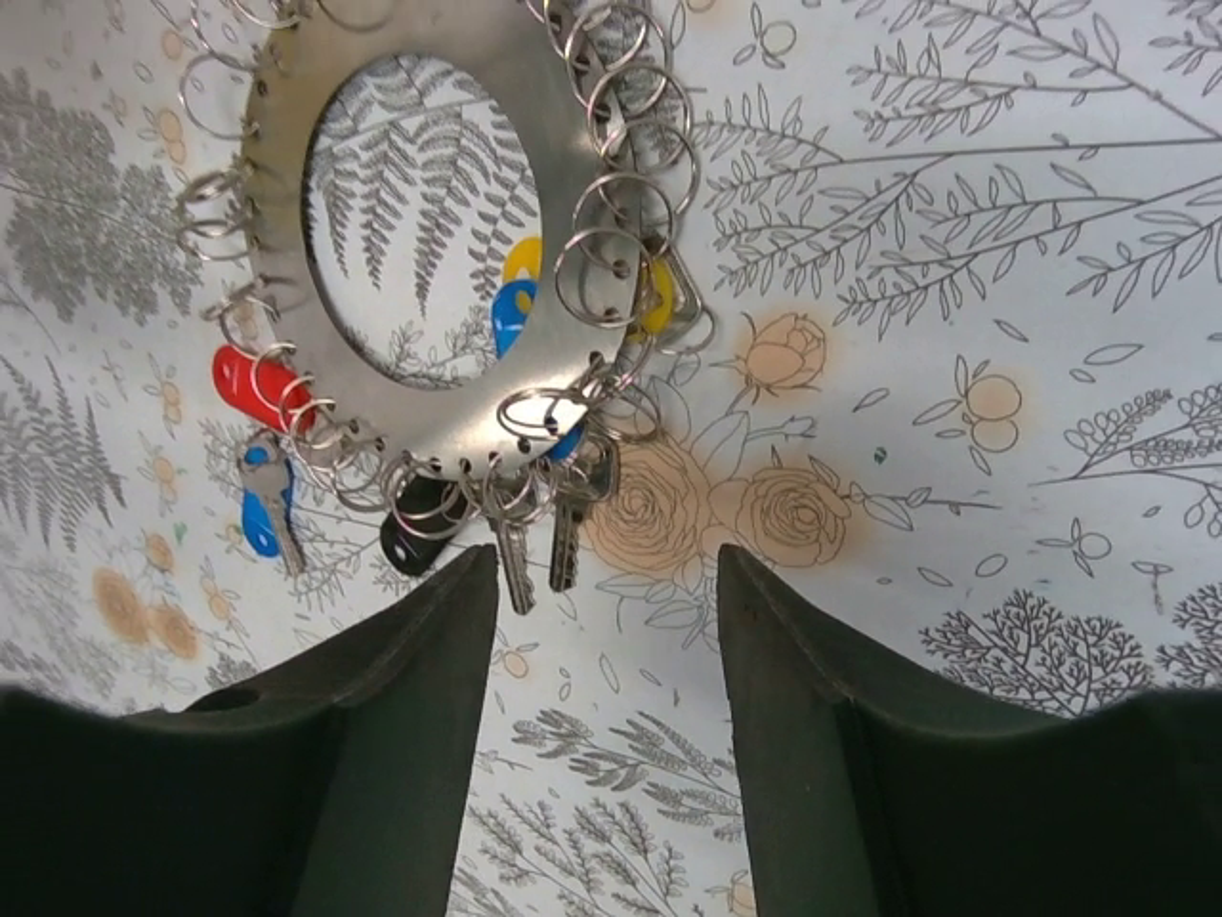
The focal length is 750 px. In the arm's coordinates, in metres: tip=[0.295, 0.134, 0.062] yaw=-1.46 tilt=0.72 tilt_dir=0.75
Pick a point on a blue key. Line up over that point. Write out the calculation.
Blue key: at (506, 316)
Where the gripper would land: (699, 488)
Gap right in the image ≈ -0.053 m
Gap up in the image ≈ 0.040 m
Image right, in the arm's axes = (cos(yaw), sin(yaw)) = (cos(-1.46), sin(-1.46)) = (0.111, -0.994)
Image up, in the arm's axes = (-sin(yaw), cos(yaw)) = (0.994, 0.111)
Move = gap right · image right + gap up · image up = -0.053 · (0.111, -0.994) + 0.040 · (0.994, 0.111) = (0.034, 0.057) m
Goal = tip + move = (0.295, 0.134) + (0.034, 0.057) = (0.329, 0.191) m
Length of the move = √(0.034² + 0.057²) = 0.066 m
Already lined up (within 0.02 m)? 0.066 ≥ 0.02, so no
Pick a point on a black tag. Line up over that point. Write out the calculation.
Black tag: at (413, 554)
Where the gripper would land: (699, 488)
Gap right in the image ≈ -0.097 m
Gap up in the image ≈ -0.039 m
Image right, in the arm's axes = (cos(yaw), sin(yaw)) = (cos(-1.46), sin(-1.46)) = (0.111, -0.994)
Image up, in the arm's axes = (-sin(yaw), cos(yaw)) = (0.994, 0.111)
Move = gap right · image right + gap up · image up = -0.097 · (0.111, -0.994) + (-0.039) · (0.994, 0.111) = (-0.050, 0.092) m
Goal = tip + move = (0.295, 0.134) + (-0.050, 0.092) = (0.245, 0.226) m
Length of the move = √((-0.050)² + 0.092²) = 0.105 m
Already lined up (within 0.02 m)? 0.105 ≥ 0.02, so no
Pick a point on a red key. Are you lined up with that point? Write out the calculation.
Red key: at (231, 363)
Where the gripper would land: (699, 488)
Gap right in the image ≈ -0.172 m
Gap up in the image ≈ 0.018 m
Image right, in the arm's axes = (cos(yaw), sin(yaw)) = (cos(-1.46), sin(-1.46)) = (0.111, -0.994)
Image up, in the arm's axes = (-sin(yaw), cos(yaw)) = (0.994, 0.111)
Move = gap right · image right + gap up · image up = -0.172 · (0.111, -0.994) + 0.018 · (0.994, 0.111) = (-0.001, 0.173) m
Goal = tip + move = (0.295, 0.134) + (-0.001, 0.173) = (0.294, 0.307) m
Length of the move = √((-0.001)² + 0.173²) = 0.173 m
Lined up (within 0.02 m)? 0.173 ≥ 0.02, so no
